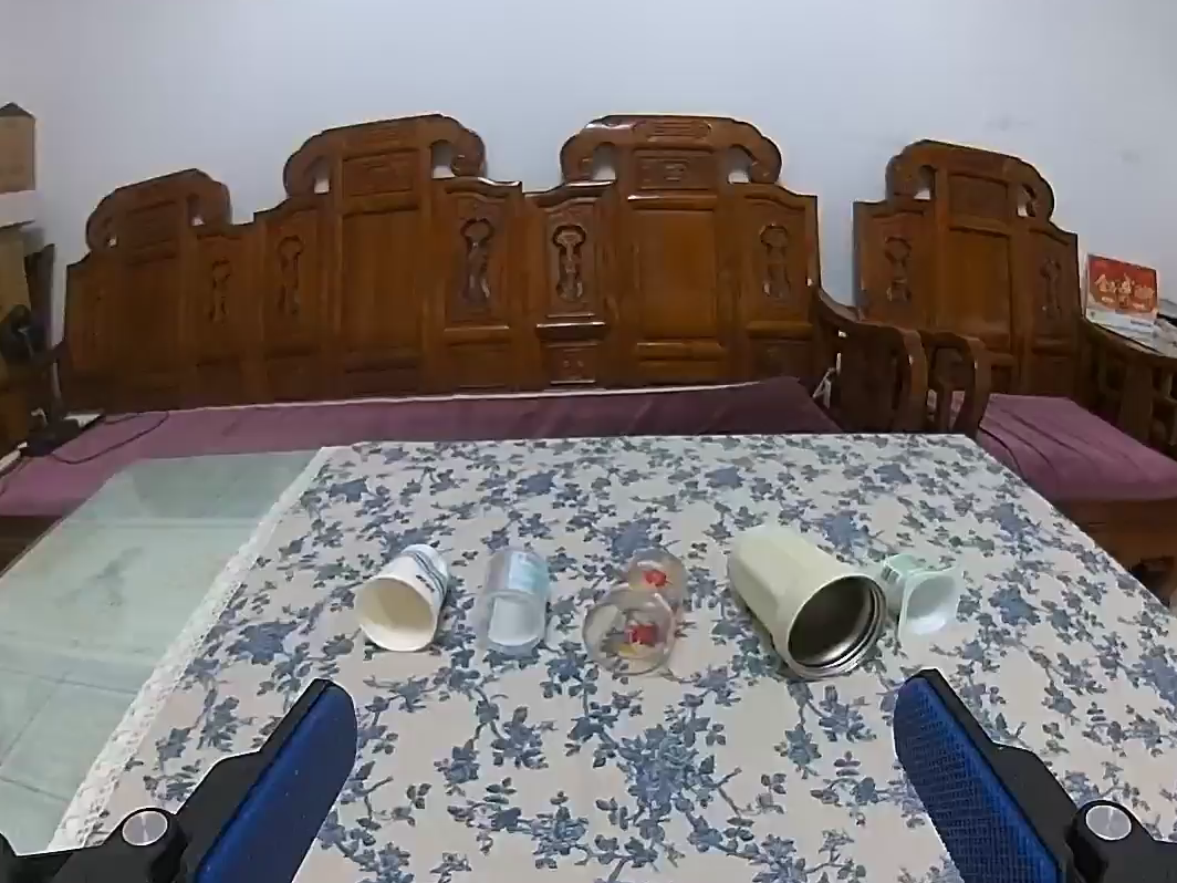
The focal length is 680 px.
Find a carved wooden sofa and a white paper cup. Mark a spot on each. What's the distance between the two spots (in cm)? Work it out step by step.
Carved wooden sofa: pixel (451, 291), depth: about 151.9 cm
White paper cup: pixel (403, 596), depth: about 51.8 cm
Difference across the image: about 60.3 cm
Depth difference = 151.9 - 51.8 = 100.1 cm
Distance = sqrt(difference across the image^2 + depth difference^2) = sqrt(60.3^2 + 100.1^2) = 116.9 cm
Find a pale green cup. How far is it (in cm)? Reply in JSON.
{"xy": [922, 596], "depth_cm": 53.3}
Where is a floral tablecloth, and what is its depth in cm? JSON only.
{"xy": [628, 845], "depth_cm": 36.4}
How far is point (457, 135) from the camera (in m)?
1.428
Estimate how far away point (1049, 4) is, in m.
1.293
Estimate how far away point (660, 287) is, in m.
1.540
